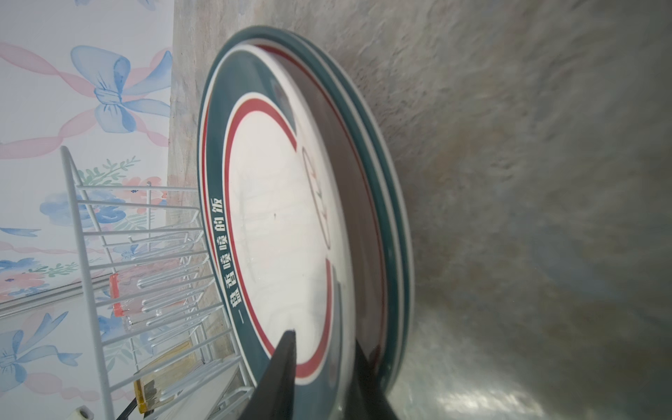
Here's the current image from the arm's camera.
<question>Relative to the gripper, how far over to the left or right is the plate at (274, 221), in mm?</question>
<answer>left by 26</answer>
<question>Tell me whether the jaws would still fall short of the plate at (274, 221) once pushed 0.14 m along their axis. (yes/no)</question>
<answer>no</answer>
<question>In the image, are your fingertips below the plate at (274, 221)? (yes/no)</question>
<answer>yes</answer>
